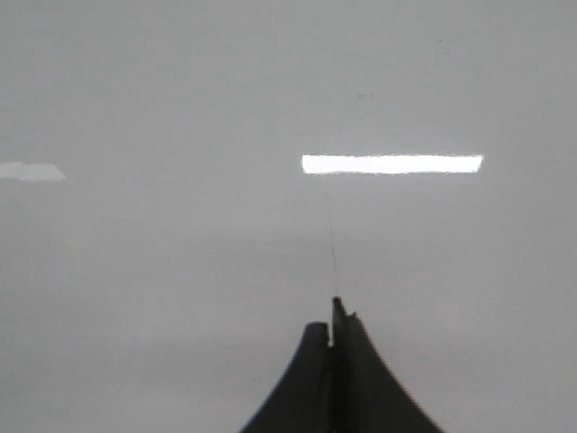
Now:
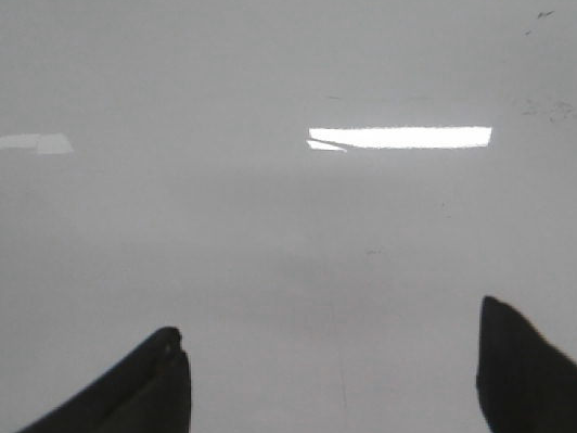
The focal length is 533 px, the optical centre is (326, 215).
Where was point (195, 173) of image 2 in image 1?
[168, 12]
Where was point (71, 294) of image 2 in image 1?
[28, 154]
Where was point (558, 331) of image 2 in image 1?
[570, 181]
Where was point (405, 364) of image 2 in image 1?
[401, 225]
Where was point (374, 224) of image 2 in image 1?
[365, 65]
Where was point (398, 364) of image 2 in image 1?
[393, 225]
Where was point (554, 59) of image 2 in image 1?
out of view
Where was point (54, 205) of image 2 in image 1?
[13, 54]
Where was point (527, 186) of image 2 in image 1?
[531, 18]
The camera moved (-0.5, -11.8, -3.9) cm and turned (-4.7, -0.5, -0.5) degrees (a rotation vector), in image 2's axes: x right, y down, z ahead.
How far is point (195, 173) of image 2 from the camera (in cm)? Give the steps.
Match in image 1: (168, 12)
Lens distortion: small
Without the rotation = (168, 12) rotated by (4.7, 0.5, 0.5) degrees = (170, -41)
Disparity in y = -41 - 173 = -214 px
Pixels from centre = -41 - 215 = -256 px
Depth = (focal length * move down - pixels from centre * move ahead) / disparity = (533 * (-11.8) - (-256) * (-3.9)) / (-214) = (-6289.4 - 998.4) / (-214) = -7287.8 / (-214) = 34.1 cm
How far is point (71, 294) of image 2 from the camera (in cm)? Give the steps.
Match in image 1: (28, 154)
Lens distortion: small
Without the rotation = (28, 154) rotated by (4.7, 0.5, 0.5) degrees = (31, 107)
Disparity in y = 107 - 294 = -187 px
Pixels from centre = 107 - 215 = -108 px
Depth = (focal length * move down - pixels from centre * move ahead) / disparity = (533 * (-11.8) - (-108) * (-3.9)) / (-187) = (-6289.4 - 421.2) / (-187) = -6710.6 / (-187) = 35.9 cm
